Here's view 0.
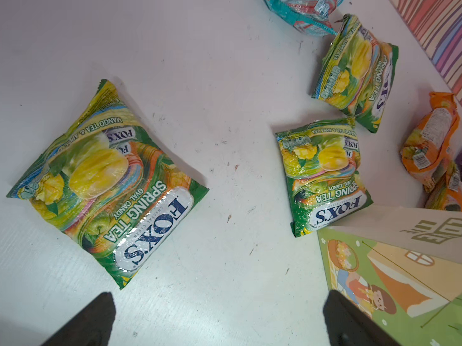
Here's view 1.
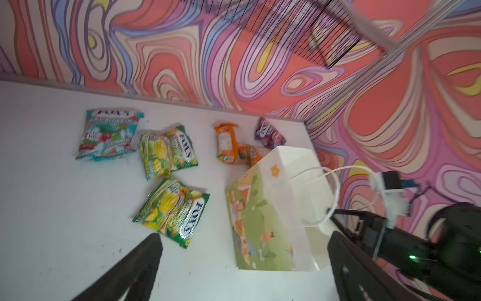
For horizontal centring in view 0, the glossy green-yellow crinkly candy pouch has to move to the left.
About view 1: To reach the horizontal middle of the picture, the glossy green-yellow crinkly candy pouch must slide right.
